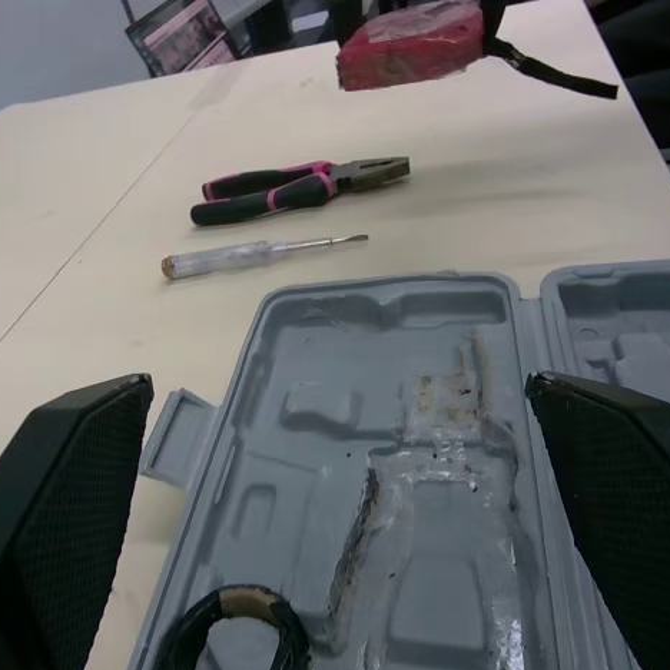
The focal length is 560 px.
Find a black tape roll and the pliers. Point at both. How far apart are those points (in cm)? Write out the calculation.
Black tape roll: pixel (182, 644), depth ≈ 16.7 cm
Pliers: pixel (244, 196), depth ≈ 39.7 cm
Gap across the image ≈ 19.5 cm
Depth gap = 39.7 - 16.7 = 23.0 cm
Distance = sqrt(gap across the image^2 + depth gap^2) = sqrt(19.5^2 + 23.0^2) = 30.2 cm
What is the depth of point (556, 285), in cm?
23.5
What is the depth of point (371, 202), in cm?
37.2
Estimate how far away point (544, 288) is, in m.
0.24
